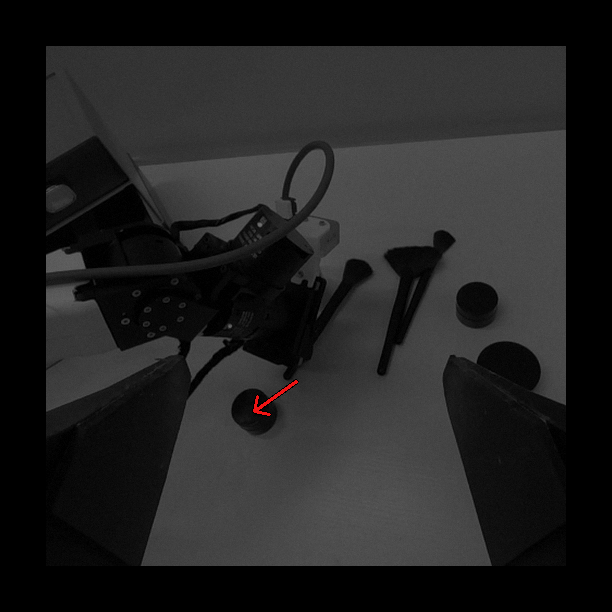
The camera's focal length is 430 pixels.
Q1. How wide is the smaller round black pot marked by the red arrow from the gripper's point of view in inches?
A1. Roughly 2.1 in.

